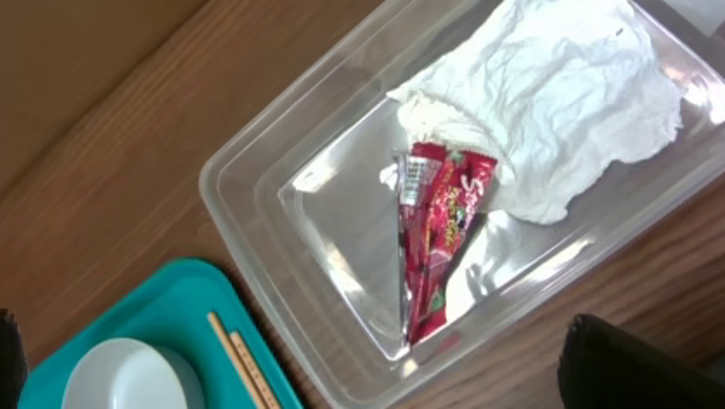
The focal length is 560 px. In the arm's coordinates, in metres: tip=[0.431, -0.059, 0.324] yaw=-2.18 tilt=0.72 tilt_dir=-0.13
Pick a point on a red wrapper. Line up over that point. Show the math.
Red wrapper: at (445, 182)
Going straight down, the gripper lands at: (468, 273)
Error right in the image: about -0.006 m
Error up in the image: about 0.059 m
Image right, in the arm's axes = (cos(yaw), sin(yaw)) = (cos(-2.18), sin(-2.18)) = (-0.572, -0.820)
Image up, in the arm's axes = (-sin(yaw), cos(yaw)) = (0.820, -0.572)
Move = error right * image right + error up * image up = -0.006 * (-0.572, -0.820) + 0.059 * (0.820, -0.572) = (0.052, -0.029) m
Goal = tip + move = (0.431, -0.059) + (0.052, -0.029) = (0.483, -0.088) m
Distance to move = sqrt(0.052^2 + (-0.029)^2) = 0.060 m
Lined up already (within 0.02 m)? 0.060 >= 0.02, so no
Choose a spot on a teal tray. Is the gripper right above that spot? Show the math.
Teal tray: at (158, 318)
Going straight down, the gripper lands at: (468, 273)
Error right in the image: about -0.260 m
Error up in the image: about -0.043 m
Image right, in the arm's axes = (cos(yaw), sin(yaw)) = (cos(-2.18), sin(-2.18)) = (-0.572, -0.820)
Image up, in the arm's axes = (-sin(yaw), cos(yaw)) = (0.820, -0.572)
Move = error right * image right + error up * image up = -0.260 * (-0.572, -0.820) + (-0.043) * (0.820, -0.572) = (0.113, 0.238) m
Goal = tip + move = (0.431, -0.059) + (0.113, 0.238) = (0.544, 0.179) m
Distance to move = sqrt(0.113^2 + 0.238^2) = 0.263 m
Lined up (within 0.02 m)? 0.263 >= 0.02, so no
